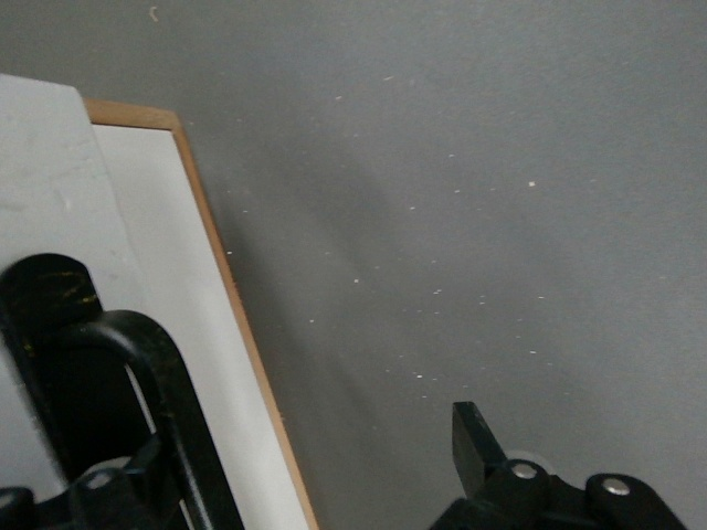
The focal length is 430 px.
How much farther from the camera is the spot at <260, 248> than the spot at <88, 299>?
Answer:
13.1 cm
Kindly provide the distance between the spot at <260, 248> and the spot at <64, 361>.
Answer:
14.9 cm
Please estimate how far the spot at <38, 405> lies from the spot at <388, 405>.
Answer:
19.2 cm
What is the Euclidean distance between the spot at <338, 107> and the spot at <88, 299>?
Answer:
15.8 cm
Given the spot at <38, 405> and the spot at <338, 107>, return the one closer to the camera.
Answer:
the spot at <38, 405>
